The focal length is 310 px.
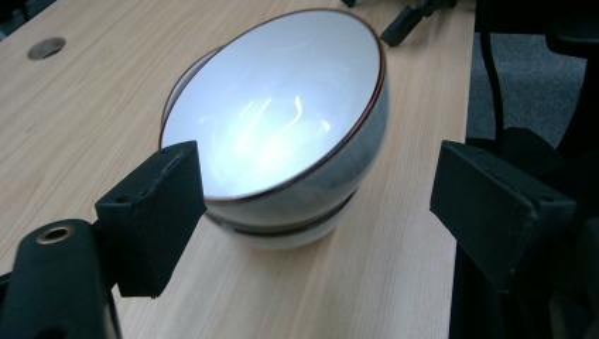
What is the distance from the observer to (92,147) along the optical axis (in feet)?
0.98

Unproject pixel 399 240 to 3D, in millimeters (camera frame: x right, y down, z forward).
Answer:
(71, 51, 219)

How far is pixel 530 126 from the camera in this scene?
3.130 ft

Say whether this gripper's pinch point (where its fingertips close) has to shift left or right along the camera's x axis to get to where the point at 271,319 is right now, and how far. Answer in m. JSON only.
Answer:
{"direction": "left", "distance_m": 0.023}

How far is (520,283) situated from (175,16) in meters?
0.48

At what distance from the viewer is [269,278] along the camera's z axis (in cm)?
21.3

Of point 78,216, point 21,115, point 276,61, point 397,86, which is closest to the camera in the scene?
point 276,61

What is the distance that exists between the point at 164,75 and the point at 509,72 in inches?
46.67

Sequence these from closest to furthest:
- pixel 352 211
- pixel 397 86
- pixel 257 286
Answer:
pixel 257 286
pixel 352 211
pixel 397 86

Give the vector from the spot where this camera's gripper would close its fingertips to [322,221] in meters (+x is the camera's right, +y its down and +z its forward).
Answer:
(0.008, 0.033, 0.064)

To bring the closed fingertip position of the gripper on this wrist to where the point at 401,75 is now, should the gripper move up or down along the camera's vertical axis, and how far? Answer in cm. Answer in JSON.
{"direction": "up", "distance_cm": 9.0}

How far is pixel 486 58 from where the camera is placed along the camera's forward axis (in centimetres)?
40.3

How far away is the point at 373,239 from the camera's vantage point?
0.22m

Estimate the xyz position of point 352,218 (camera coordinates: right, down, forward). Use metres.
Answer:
(0.040, 0.037, 0.231)

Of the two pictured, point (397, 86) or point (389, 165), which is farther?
point (397, 86)

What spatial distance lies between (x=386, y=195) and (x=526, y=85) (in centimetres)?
111.8

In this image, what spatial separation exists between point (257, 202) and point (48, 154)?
285mm

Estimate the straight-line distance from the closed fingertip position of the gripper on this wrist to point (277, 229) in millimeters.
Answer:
66

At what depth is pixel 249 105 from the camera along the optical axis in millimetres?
189

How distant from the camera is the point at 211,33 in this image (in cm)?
38.8

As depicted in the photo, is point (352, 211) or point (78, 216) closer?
point (352, 211)

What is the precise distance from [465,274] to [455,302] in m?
0.02

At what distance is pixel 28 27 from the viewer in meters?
0.45

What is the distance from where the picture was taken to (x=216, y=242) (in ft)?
0.76

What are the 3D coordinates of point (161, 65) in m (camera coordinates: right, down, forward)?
(-0.164, -0.124, 0.362)

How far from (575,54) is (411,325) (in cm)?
35.2

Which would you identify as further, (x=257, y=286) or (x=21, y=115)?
(x=21, y=115)
